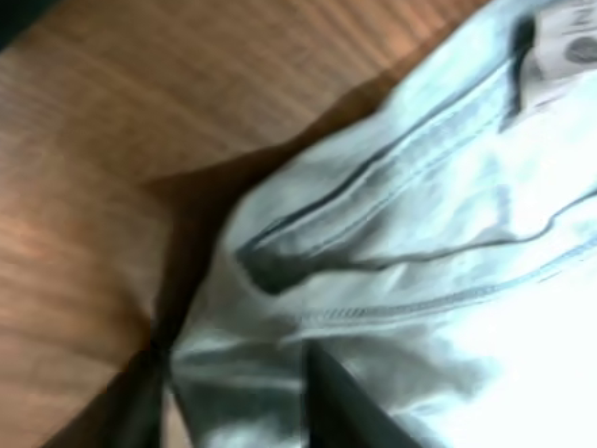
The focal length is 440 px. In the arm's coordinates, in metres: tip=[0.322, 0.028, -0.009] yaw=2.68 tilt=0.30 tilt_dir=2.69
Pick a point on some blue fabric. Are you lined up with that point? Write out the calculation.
Blue fabric: at (237, 401)
Spot straight below the gripper: (229, 353)
Gap right in the image ≈ 0.001 m
Gap up in the image ≈ -0.014 m
Image right, in the arm's axes = (cos(yaw), sin(yaw)) = (cos(2.68), sin(2.68)) = (-0.895, 0.445)
Image up, in the arm's axes = (-sin(yaw), cos(yaw)) = (-0.445, -0.895)
Move = gap right × image right + gap up × image up = 0.001 × (-0.895, 0.445) + (-0.014) × (-0.445, -0.895) = (0.005, 0.013) m
New position = tip + move = (0.322, 0.028) + (0.005, 0.013) = (0.327, 0.041) m
Distance to move = √(0.005² + 0.013²) = 0.014 m
Lined up (within 0.02 m)? 0.014 < 0.02, so yes
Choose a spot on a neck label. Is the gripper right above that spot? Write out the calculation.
Neck label: at (569, 42)
Spot straight below the gripper: (229, 353)
Gap right in the image ≈ 0.062 m
Gap up in the image ≈ 0.064 m
Image right, in the arm's axes = (cos(yaw), sin(yaw)) = (cos(2.68), sin(2.68)) = (-0.895, 0.445)
Image up, in the arm's axes = (-sin(yaw), cos(yaw)) = (-0.445, -0.895)
Move = gap right × image right + gap up × image up = 0.062 × (-0.895, 0.445) + 0.064 × (-0.445, -0.895) = (-0.084, -0.030) m
New position = tip + move = (0.322, 0.028) + (-0.084, -0.030) = (0.238, -0.002) m
Distance to move = √((-0.084)² + (-0.030)²) = 0.089 m
Lined up (within 0.02 m)? 0.089 ≥ 0.02, so no
